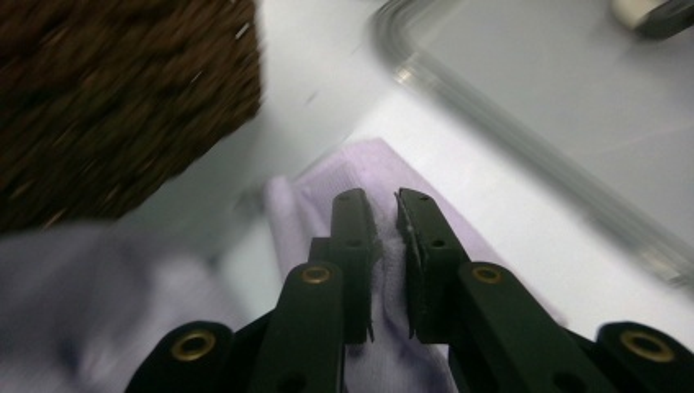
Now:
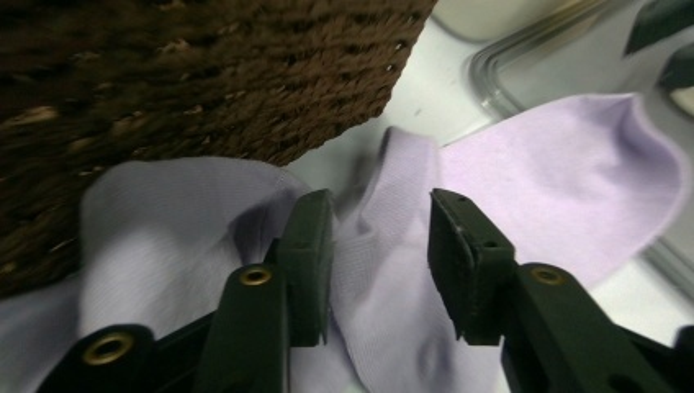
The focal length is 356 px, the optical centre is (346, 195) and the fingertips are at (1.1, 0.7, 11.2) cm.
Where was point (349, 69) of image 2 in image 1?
[166, 84]
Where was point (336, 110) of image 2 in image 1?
[179, 130]
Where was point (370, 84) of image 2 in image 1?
[220, 86]
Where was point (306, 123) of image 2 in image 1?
[137, 158]
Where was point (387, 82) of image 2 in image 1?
[249, 76]
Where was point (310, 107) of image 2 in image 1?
[132, 139]
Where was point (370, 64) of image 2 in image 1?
[198, 67]
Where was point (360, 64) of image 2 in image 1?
[180, 72]
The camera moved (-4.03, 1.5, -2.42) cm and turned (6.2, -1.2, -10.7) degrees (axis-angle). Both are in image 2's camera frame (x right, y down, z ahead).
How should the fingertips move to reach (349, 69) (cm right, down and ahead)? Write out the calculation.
In image 1: (166, 84)
Lens distortion: small
Corrected for the turn = (166, 84) rotated by (-6.2, 1.2, 10.7) degrees = (200, 97)
Disparity in x = 200 - 349 = -149 px
Pixels from centre = 200 - 346 = -146 px
Depth = (focal length * move right - pixels from centre * move ahead) / disparity = (356 * (-4.03) - (-146) * (-2.42)) / (-149) = (-1434.68 - 353.32) / (-149) = -1788 / (-149) = 12.0 cm
Right of the camera = (x - centre x) * depth / focal length = (349 - 346) * 12.0 / 356 = 0.1 cm
Down from the camera = (y - centre y) * depth / focal length = (69 - 195) * 12.0 / 356 = -4.2 cm
From the fingertips = (right, down, depth) - fingertips = (0.1, -4.2, 12.0) - (1.1, 0.7, 11.2) = (-1.0, -4.9, 0.8) cm
Would the fingertips close on that exact spot? no
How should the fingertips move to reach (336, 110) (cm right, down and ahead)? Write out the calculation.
In image 1: (179, 130)
Lens distortion: small
Corrected for the turn = (179, 130) rotated by (-6.2, 1.2, 10.7) degrees = (202, 141)
Disparity in x = 202 - 336 = -134 px
Pixels from centre = 202 - 346 = -144 px
Depth = (focal length * move right - pixels from centre * move ahead) / disparity = (356 * (-4.03) - (-144) * (-2.42)) / (-134) = (-1434.68 - 348.48) / (-134) = -1783.16 / (-134) = 13.3 cm
Right of the camera = (x - centre x) * depth / focal length = (336 - 346) * 13.3 / 356 = -0.4 cm
Down from the camera = (y - centre y) * depth / focal length = (110 - 195) * 13.3 / 356 = -3.2 cm
From the fingertips = (right, down, depth) - fingertips = (-0.4, -3.2, 13.3) - (1.1, 0.7, 11.2) = (-1.5, -3.9, 2.1) cm
Would the fingertips close on that exact spot? no
